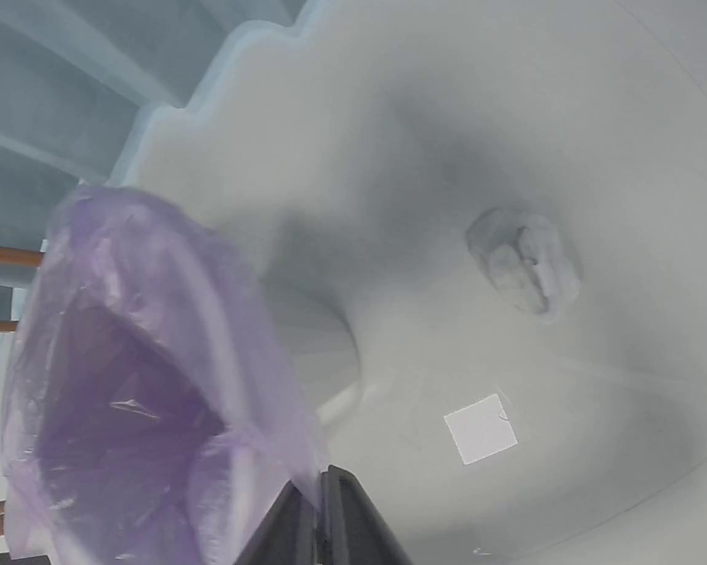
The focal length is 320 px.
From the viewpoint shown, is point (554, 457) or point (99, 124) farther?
point (99, 124)

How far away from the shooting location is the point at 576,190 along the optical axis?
29.3cm

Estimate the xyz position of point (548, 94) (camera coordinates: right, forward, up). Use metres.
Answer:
(0.225, 0.312, 0.219)

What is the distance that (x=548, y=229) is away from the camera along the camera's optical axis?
0.267 m

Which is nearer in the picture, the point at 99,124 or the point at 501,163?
the point at 501,163

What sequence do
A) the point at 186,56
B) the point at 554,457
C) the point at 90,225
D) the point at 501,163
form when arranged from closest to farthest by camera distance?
the point at 90,225 → the point at 554,457 → the point at 501,163 → the point at 186,56

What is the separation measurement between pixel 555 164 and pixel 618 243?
10.4cm

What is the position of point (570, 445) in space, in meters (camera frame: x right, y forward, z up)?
(0.219, 0.257, -0.154)

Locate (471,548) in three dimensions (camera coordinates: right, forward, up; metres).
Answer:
(0.134, 0.263, -0.279)

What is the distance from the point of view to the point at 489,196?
12.48 inches

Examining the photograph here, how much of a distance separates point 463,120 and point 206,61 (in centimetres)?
38.7

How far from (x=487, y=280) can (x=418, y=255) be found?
73 millimetres

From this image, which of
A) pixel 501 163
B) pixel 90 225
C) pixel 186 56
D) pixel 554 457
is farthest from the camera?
pixel 186 56

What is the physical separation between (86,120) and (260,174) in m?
0.319

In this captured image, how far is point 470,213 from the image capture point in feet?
1.051

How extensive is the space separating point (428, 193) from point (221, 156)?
0.285 meters

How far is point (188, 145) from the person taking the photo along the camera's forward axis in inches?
17.19

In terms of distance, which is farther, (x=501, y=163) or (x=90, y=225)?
(x=501, y=163)

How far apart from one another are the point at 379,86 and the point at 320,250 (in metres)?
0.216

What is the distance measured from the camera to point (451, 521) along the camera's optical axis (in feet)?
0.899

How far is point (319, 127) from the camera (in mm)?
376

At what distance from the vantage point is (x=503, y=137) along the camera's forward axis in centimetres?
32.1

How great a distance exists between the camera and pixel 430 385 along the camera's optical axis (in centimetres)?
30.5
